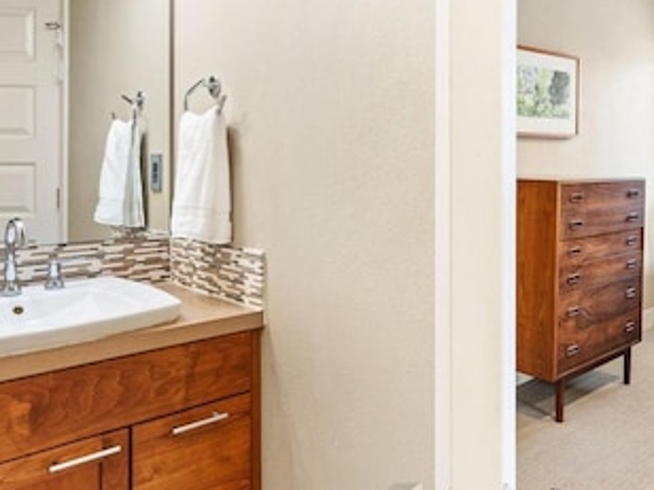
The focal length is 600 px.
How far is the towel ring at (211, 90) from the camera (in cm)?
178.0
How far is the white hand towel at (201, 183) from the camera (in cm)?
169.8
